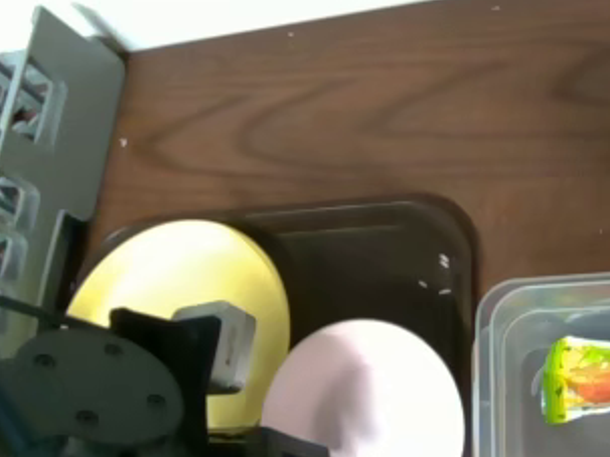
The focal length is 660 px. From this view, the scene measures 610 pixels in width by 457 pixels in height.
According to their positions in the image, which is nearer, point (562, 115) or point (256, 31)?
point (562, 115)

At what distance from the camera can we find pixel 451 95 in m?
0.473

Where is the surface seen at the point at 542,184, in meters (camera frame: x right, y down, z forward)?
(0.153, -0.028, 0.421)

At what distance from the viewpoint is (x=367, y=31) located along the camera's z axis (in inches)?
20.65

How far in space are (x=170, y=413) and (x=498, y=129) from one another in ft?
1.046

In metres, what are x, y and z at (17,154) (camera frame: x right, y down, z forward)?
(-0.210, -0.054, 0.488)

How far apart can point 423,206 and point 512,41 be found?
139 millimetres

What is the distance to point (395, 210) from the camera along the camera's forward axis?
45.0cm

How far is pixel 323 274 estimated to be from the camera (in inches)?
17.75

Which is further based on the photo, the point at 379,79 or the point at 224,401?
the point at 379,79

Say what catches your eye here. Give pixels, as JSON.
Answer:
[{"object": "clear see-through plastic tub", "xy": [514, 447]}]

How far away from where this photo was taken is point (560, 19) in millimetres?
465

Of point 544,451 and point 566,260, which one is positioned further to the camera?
point 566,260

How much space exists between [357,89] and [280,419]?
25.7 cm

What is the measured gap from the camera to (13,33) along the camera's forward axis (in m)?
0.603

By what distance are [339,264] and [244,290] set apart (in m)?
0.070

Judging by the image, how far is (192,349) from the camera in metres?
0.307

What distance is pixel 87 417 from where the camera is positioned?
0.199 metres
